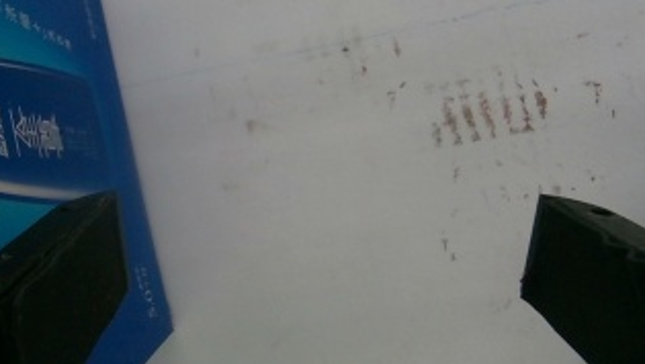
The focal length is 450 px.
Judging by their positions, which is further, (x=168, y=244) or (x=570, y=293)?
(x=168, y=244)

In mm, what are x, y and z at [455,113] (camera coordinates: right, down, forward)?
(82, -43, 286)

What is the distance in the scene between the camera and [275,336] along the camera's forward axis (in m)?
0.288

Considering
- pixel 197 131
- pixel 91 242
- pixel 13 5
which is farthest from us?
pixel 197 131

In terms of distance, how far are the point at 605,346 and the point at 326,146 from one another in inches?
8.49

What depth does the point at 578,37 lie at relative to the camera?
0.287 meters

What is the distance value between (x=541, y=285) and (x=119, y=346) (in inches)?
7.70

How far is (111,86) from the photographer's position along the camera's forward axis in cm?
26.3

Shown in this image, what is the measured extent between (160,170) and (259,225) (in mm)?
73

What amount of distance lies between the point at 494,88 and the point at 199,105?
0.185m

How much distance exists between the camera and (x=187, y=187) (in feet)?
0.922

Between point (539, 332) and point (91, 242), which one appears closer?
point (91, 242)

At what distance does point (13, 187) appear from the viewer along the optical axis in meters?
0.152

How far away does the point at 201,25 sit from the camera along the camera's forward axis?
0.277 m

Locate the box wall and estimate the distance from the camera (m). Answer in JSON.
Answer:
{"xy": [19, 119], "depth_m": 0.162}

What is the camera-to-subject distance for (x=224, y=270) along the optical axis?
285 mm

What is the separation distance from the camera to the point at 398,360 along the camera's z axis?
293mm

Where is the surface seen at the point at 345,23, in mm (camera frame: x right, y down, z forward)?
(13, -99, 280)
